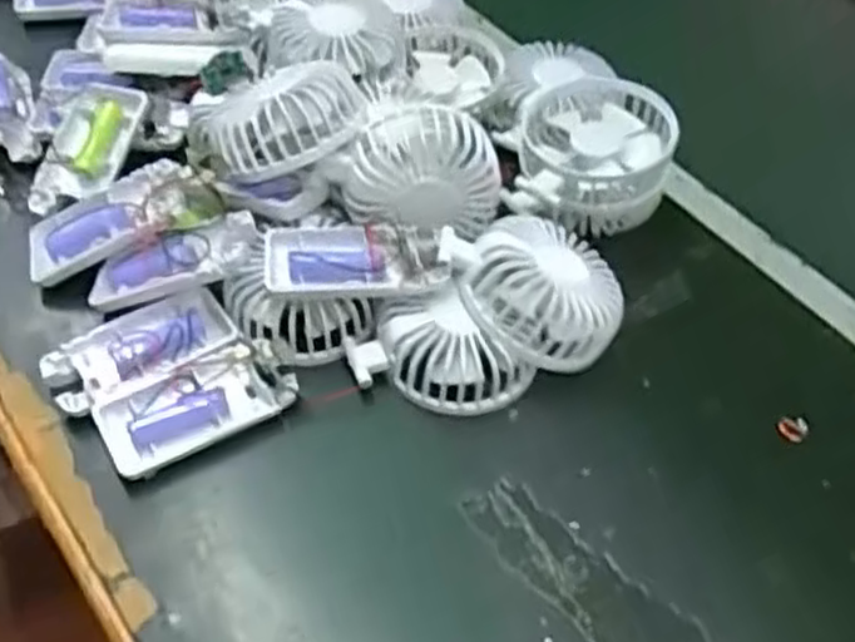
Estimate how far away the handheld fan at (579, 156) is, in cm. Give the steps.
Endpoints: (516, 144), (678, 144)
Physical size: about 9.8 cm
Apparent size = 678 - 516 = 162 px
Focal length: about 920 px
Distance = focal length * physical size / apparent size = 920 * 9.8 / 162 = 55.7 cm
